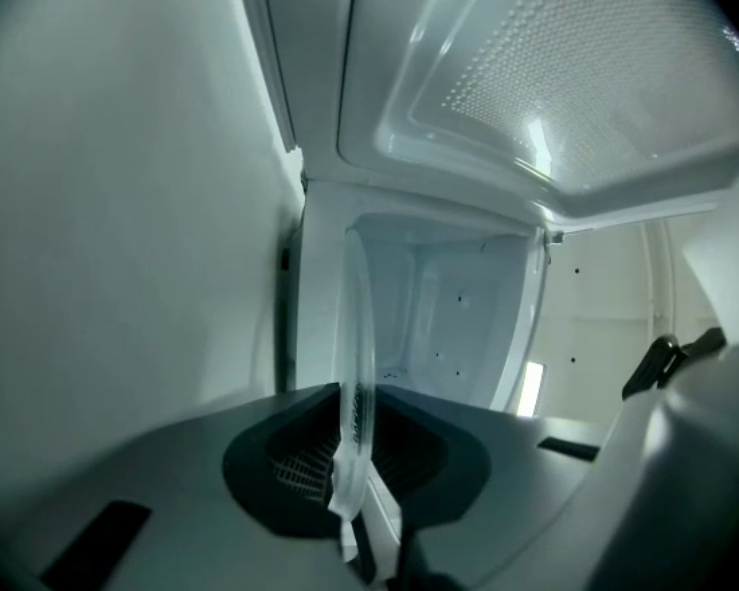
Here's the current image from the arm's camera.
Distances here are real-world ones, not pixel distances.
<question>how far between the spot at pixel [222, 243] and the spot at pixel [450, 333]
No need to be exact.</question>
<answer>333 mm.</answer>
<question>Along the viewing direction, how far away is the spot at pixel [222, 243]? No need to be exact.</question>
<answer>66 mm.</answer>
<question>Guess how far the spot at pixel [452, 128] is from the lens. No need to be exact.</question>
<answer>71 mm.</answer>
<question>Find out if the spot at pixel [316, 329] is farther than 60 mm from the camera
Return a boolean.</question>
<answer>True</answer>
<question>How far away from the viewer does the spot at pixel [483, 128] sit? No need to be exact.</question>
<answer>69 mm.</answer>
<question>What's the distance from my viewpoint to the spot at pixel [450, 333]? No need to be exact.</question>
<answer>325 mm.</answer>
<question>The spot at pixel [508, 148] is how far from the camera? No need to be exact.</question>
<answer>78 mm.</answer>
